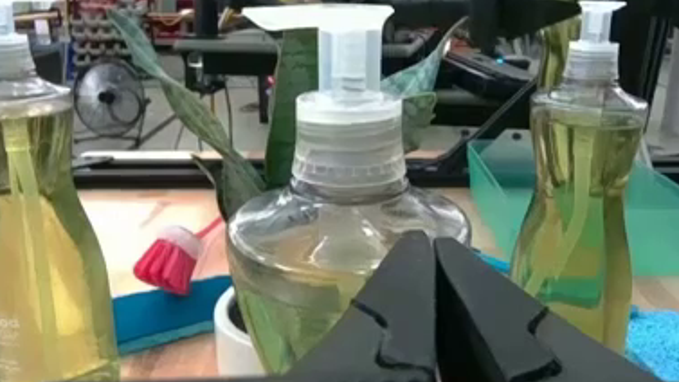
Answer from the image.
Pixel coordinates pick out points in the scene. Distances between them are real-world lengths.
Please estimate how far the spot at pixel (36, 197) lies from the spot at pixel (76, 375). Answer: 10.8 centimeters
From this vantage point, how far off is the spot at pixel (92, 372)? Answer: 36.8 centimeters
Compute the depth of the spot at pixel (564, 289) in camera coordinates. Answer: 32.5 centimeters
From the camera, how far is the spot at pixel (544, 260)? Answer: 33.0 centimeters
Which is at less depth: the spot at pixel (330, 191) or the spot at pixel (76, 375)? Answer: the spot at pixel (330, 191)
